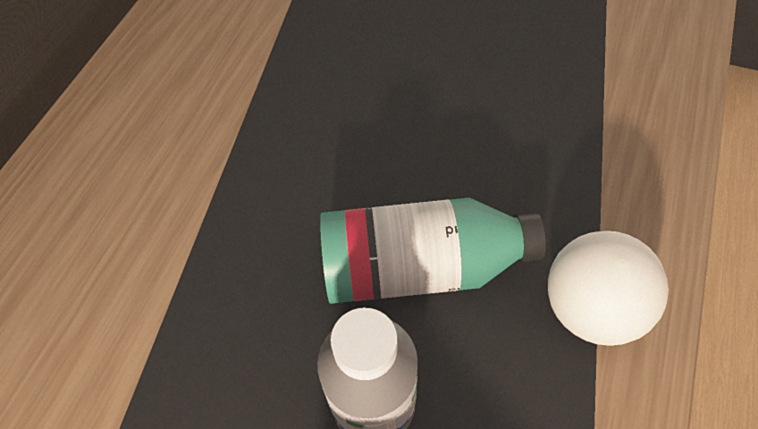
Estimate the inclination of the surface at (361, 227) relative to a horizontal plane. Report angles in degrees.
6 deg
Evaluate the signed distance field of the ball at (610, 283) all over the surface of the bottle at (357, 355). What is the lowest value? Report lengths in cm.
9.1 cm
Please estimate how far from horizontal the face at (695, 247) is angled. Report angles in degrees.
0 deg
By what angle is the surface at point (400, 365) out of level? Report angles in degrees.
61 deg
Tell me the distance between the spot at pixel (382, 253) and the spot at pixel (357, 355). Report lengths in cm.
9.5 cm
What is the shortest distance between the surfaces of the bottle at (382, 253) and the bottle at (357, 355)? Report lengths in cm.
3.1 cm
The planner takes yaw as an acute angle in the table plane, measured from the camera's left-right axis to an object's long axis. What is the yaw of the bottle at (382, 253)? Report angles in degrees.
6 deg
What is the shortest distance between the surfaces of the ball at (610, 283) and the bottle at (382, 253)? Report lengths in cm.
0.7 cm
